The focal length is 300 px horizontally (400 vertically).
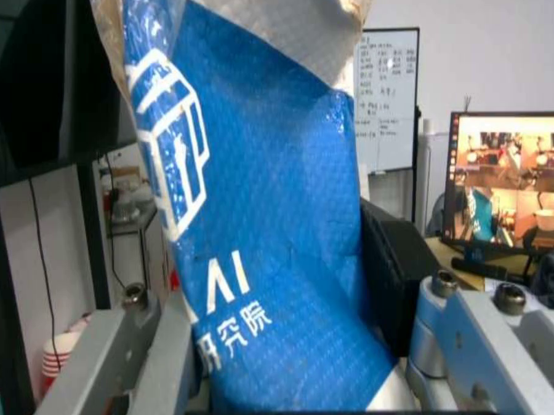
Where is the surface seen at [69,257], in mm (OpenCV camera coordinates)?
(-726, 133, 1044)

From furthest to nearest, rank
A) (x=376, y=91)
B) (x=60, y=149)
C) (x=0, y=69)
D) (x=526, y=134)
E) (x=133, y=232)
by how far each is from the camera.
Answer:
(x=376, y=91) > (x=133, y=232) > (x=526, y=134) > (x=60, y=149) > (x=0, y=69)

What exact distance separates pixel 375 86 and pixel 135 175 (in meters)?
2.015

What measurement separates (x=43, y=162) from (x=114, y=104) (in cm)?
41.2

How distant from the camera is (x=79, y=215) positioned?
1.117 m

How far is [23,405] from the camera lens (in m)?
0.688

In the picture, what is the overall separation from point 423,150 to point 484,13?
3.395 ft

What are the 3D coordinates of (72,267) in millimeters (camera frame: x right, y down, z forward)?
(-727, 162, 1062)

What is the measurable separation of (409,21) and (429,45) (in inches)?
9.80

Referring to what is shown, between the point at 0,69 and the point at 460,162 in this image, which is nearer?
the point at 0,69

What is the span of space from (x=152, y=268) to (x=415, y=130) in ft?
7.597

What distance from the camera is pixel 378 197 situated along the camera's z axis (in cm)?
284.6

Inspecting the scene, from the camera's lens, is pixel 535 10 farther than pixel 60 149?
Yes

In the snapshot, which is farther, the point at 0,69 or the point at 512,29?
the point at 512,29

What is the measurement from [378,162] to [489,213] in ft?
5.295

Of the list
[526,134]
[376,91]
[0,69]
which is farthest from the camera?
[376,91]

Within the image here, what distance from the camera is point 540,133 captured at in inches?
39.07

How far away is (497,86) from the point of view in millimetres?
2772

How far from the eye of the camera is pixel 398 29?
2.481 meters

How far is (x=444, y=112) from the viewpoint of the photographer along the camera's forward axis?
273.6cm

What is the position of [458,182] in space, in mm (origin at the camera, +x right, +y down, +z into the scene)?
(681, -68, 1107)

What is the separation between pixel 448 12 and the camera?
2581mm

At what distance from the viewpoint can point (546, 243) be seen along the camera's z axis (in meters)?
1.019
